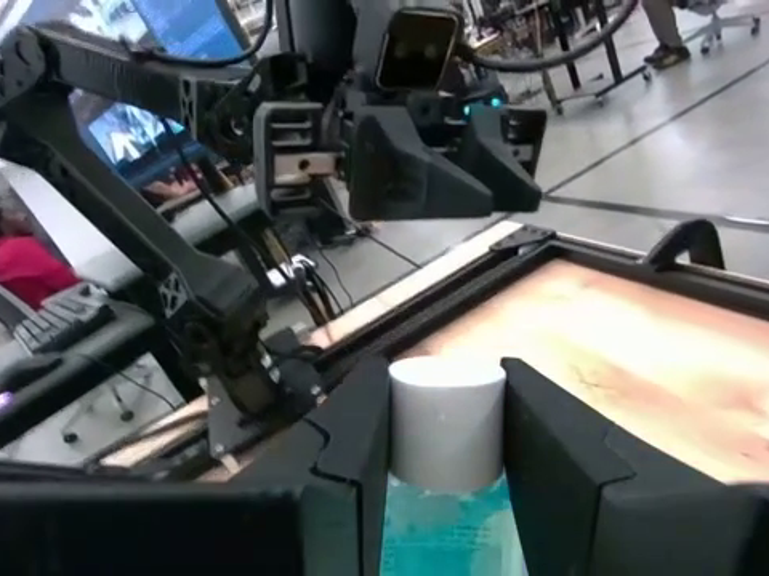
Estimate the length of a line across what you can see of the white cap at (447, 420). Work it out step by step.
Physical size ≈ 2.5 cm
Endpoints: (447, 357), (447, 492)
Size in pixels = 492 - 357 = 135 px
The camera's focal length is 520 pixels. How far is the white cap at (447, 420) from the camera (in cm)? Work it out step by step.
Distance = focal length * physical size / size in pixels = 520 * 2.5 / 135 = 9.6 cm
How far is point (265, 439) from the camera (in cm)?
51.9
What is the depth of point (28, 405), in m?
0.787
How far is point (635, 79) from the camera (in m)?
4.838
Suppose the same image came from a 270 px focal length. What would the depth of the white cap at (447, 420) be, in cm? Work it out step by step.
Distance = focal length * physical size / size in pixels = 270 * 2.5 / 135 = 5.0 cm
